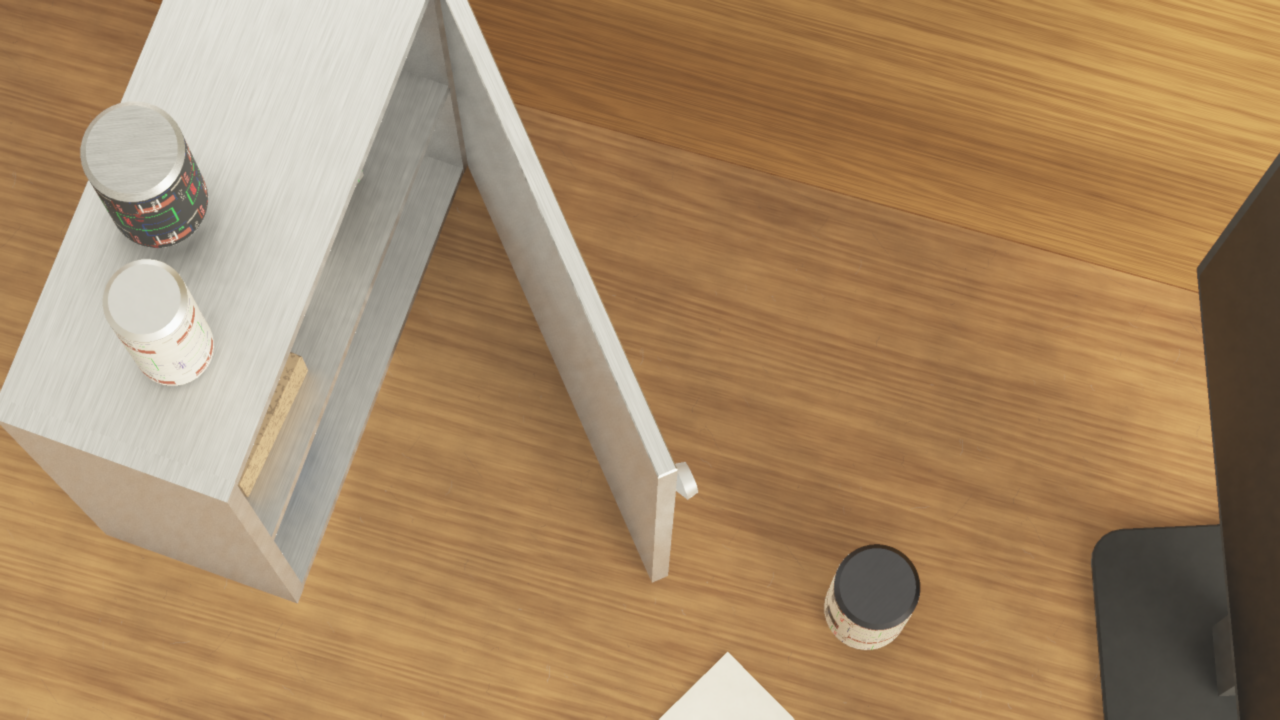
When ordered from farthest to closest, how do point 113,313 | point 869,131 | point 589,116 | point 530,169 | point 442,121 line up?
point 589,116, point 869,131, point 442,121, point 530,169, point 113,313

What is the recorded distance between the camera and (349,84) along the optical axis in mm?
2098

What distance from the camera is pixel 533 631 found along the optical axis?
247.2 centimetres

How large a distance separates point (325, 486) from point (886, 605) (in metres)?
0.464

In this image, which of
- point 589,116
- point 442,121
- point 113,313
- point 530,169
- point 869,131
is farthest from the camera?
point 589,116

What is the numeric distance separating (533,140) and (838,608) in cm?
48.2

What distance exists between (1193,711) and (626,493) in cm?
49.0

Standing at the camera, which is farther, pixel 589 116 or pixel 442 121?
pixel 589 116

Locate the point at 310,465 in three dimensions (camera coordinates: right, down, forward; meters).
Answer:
(-0.263, 0.084, 2.486)

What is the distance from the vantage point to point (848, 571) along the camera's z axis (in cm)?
236.1

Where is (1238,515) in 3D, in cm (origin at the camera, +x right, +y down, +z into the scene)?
(44.2, 11.5, 229.5)

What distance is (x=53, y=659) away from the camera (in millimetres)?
2465

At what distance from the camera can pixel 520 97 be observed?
300.4 centimetres

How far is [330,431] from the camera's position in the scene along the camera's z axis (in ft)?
8.177

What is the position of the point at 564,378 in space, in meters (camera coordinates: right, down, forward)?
(-0.060, 0.015, 2.486)

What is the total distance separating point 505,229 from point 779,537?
1.085 feet

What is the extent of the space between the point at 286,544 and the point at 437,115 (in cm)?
38.3

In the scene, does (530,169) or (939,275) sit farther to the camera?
(939,275)

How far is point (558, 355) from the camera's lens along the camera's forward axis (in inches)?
96.35

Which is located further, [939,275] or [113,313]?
[939,275]

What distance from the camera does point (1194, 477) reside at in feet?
8.210

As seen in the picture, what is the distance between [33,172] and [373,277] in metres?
0.408

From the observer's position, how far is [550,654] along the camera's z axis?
2.468m
